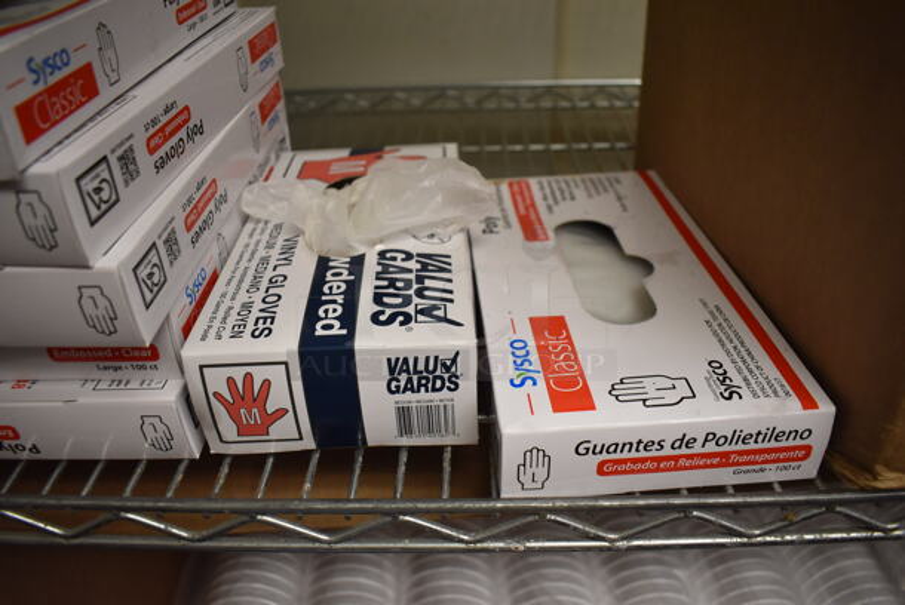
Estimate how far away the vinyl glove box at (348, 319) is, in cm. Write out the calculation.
Endpoints: (329, 149), (329, 447)
Actual span ≈ 17.3 cm
Span in the image = 447 − 149 = 298 px
Focal length ≈ 680 px
Distance from the camera = focal length × actual span / span in the image = 680 × 17.3 / 298 = 39.5 cm
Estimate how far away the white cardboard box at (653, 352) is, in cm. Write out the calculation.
Endpoints: (493, 407), (835, 407)
Actual span ≈ 19.4 cm
Span in the image = 835 − 493 = 342 px
Distance from the camera = focal length × actual span / span in the image = 680 × 19.4 / 342 = 38.6 cm
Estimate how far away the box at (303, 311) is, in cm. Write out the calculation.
Endpoints: (328, 150), (328, 447)
Actual span ≈ 17.2 cm
Span in the image = 447 − 150 = 297 px
Distance from the camera = focal length × actual span / span in the image = 680 × 17.2 / 297 = 39.4 cm
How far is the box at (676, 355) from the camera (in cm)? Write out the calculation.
Endpoints: (492, 405), (834, 405)
Actual span ≈ 19.4 cm
Span in the image = 834 − 492 = 342 px
Distance from the camera = focal length × actual span / span in the image = 680 × 19.4 / 342 = 38.6 cm
